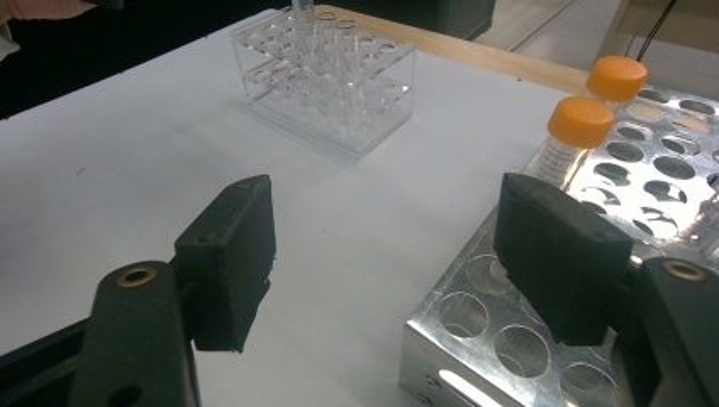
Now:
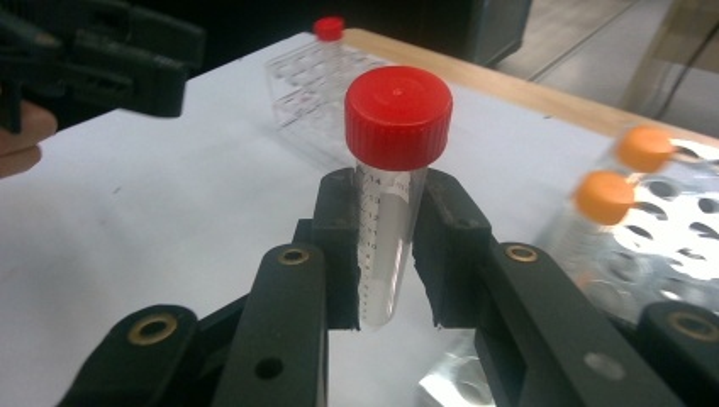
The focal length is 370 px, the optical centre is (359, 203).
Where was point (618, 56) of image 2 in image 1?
[584, 33]
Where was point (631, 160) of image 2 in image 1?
[605, 90]
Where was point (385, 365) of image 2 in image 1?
[371, 322]
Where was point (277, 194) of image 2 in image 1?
[251, 165]
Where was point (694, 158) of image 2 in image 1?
[660, 102]
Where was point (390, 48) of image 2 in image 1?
[361, 22]
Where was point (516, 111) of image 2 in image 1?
[489, 75]
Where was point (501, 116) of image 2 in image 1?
[474, 80]
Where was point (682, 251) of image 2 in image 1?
[654, 184]
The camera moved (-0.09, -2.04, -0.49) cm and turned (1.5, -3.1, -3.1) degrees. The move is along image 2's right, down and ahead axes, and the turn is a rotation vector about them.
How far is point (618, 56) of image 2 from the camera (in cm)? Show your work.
In image 1: (584, 33)
Lens distortion: small
Without the rotation = (584, 33) rotated by (-1.5, 3.1, 3.1) degrees = (619, 52)
Parallax in y = 52 - 56 = -4 px, too small to triangulate
Depth ≈ 201.0 cm
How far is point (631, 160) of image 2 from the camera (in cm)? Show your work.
In image 1: (605, 90)
Lens distortion: small
Without the rotation = (605, 90) rotated by (-1.5, 3.1, 3.1) degrees = (639, 111)
Parallax in y = 111 - 160 = -49 px
Pixels from centre = 111 - 203 = -92 px
Depth = (focal length * move down - pixels from centre * move ahead) / parallax = (370 * (-2.04) - (-92) * (-0.49)) / (-49) = (-754.8 - 45.08) / (-49) = -799.88 / (-49) = 16.3 cm
